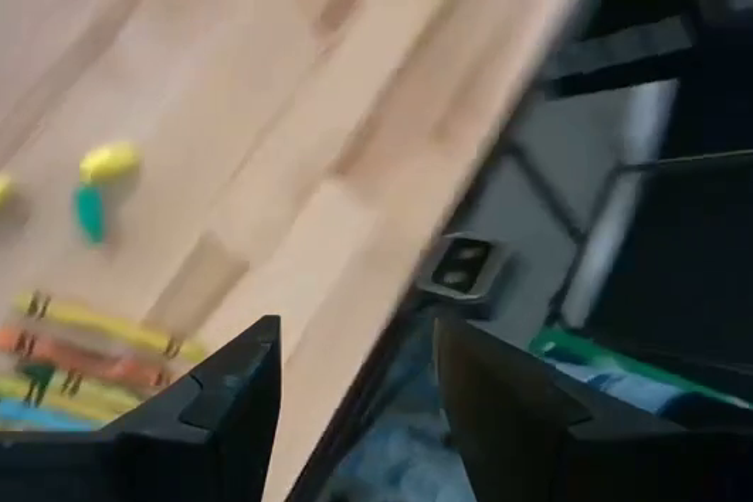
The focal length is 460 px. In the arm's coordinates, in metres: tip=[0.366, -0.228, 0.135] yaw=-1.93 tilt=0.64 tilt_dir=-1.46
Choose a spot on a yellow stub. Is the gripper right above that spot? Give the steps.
Yellow stub: at (114, 158)
Spot straight below the gripper: (181, 279)
Gap right in the picture ≈ -0.030 m
Gap up in the picture ≈ 0.057 m
Picture right, in the arm's axes = (cos(yaw), sin(yaw)) = (cos(-1.93), sin(-1.93)) = (-0.352, -0.936)
Picture up, in the arm's axes = (-sin(yaw), cos(yaw)) = (0.936, -0.352)
Move = gap right × picture right + gap up × picture up = -0.030 × (-0.352, -0.936) + 0.057 × (0.936, -0.352) = (0.064, 0.008) m
Target = tip + move = (0.366, -0.228) + (0.064, 0.008) = (0.430, -0.220) m
Distance to move = √(0.064² + 0.008²) = 0.064 m
Lined up (within 0.02 m)? 0.064 ≥ 0.02, so no
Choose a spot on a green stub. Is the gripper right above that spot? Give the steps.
Green stub: at (88, 197)
Spot straight below the gripper: (181, 279)
Gap right in the picture ≈ -0.041 m
Gap up in the picture ≈ 0.039 m
Picture right, in the arm's axes = (cos(yaw), sin(yaw)) = (cos(-1.93), sin(-1.93)) = (-0.352, -0.936)
Picture up, in the arm's axes = (-sin(yaw), cos(yaw)) = (0.936, -0.352)
Move = gap right × picture right + gap up × picture up = -0.041 × (-0.352, -0.936) + 0.039 × (0.936, -0.352) = (0.051, 0.025) m
Target = tip + move = (0.366, -0.228) + (0.051, 0.025) = (0.417, -0.203) m
Distance to move = √(0.051² + 0.025²) = 0.057 m
Lined up (within 0.02 m)? 0.057 ≥ 0.02, so no
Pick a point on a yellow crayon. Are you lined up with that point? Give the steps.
Yellow crayon: at (36, 304)
Spot straight below the gripper: (181, 279)
Gap right in the picture ≈ -0.063 m
Gap up in the picture ≈ -0.006 m
Picture right, in the arm's axes = (cos(yaw), sin(yaw)) = (cos(-1.93), sin(-1.93)) = (-0.352, -0.936)
Picture up, in the arm's axes = (-sin(yaw), cos(yaw)) = (0.936, -0.352)
Move = gap right × picture right + gap up × picture up = -0.063 × (-0.352, -0.936) + (-0.006) × (0.936, -0.352) = (0.017, 0.061) m
Target = tip + move = (0.366, -0.228) + (0.017, 0.061) = (0.383, -0.167) m
Distance to move = √(0.017² + 0.061²) = 0.063 m
Lined up (within 0.02 m)? 0.063 ≥ 0.02, so no
